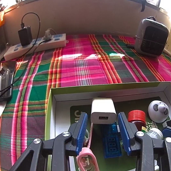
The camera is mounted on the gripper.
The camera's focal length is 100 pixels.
Query: Work out how far the white charger at (x=103, y=110) is from the camera's viewpoint.
(A) 20.2cm
(B) 4.5cm
(C) 12.2cm
(D) 7.4cm
Result: C
Query: How far is point (x=49, y=17) from the white charger at (x=103, y=110)?
(A) 46.0cm
(B) 77.2cm
Result: A
Query: I'm trying to tell which is farther from the camera, point (x=49, y=17) or the box at (x=169, y=87).
(A) the box at (x=169, y=87)
(B) point (x=49, y=17)
Result: B
Query: Give the 3D distance separating the box at (x=169, y=87) and point (x=59, y=11).
(A) 49.3cm
(B) 97.2cm
(C) 25.0cm
Result: A
Query: What depth would a depth sensor at the camera report for point (x=59, y=118)?
(A) 7.1cm
(B) 15.1cm
Result: B
Query: Depth of point (x=109, y=142) from the viewer?
(A) 11.3cm
(B) 6.9cm
Result: A
Query: Tell me the distance from the viewpoint to point (x=75, y=53).
(A) 17.0cm
(B) 28.7cm
(C) 48.6cm
Result: B
